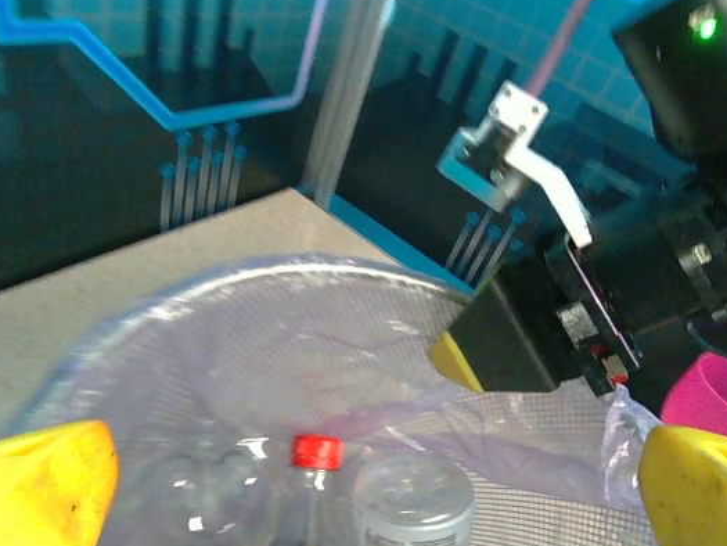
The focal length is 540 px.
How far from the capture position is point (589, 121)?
61.5 centimetres

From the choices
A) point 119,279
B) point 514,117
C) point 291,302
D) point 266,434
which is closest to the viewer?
point 514,117

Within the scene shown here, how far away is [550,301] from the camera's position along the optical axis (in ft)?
0.786

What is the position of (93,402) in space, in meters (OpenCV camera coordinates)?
(-0.093, 0.045, 0.188)

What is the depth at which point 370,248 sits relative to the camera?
0.785 m

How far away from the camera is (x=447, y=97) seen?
708 mm

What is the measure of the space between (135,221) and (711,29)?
59.9 centimetres

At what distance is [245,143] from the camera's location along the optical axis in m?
0.707

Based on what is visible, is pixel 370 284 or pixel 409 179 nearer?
pixel 370 284

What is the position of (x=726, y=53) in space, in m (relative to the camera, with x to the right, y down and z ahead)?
(0.126, -0.076, 0.181)

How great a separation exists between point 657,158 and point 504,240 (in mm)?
215

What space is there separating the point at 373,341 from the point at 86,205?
0.420m

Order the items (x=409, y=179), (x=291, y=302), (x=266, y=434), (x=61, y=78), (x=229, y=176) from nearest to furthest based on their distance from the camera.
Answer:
(x=291, y=302) < (x=266, y=434) < (x=61, y=78) < (x=229, y=176) < (x=409, y=179)

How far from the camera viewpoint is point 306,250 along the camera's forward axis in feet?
2.443

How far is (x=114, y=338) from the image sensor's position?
19.7 cm

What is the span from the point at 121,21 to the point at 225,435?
39.8 centimetres

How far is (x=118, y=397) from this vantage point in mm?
203

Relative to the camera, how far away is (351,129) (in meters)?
0.811

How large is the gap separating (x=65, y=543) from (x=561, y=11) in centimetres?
66.4

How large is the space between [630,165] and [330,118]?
419mm

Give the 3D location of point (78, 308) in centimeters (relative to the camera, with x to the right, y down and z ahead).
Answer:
(-29.1, 3.6, 55.0)

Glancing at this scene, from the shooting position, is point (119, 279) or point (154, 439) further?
point (119, 279)

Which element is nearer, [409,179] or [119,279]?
[119,279]
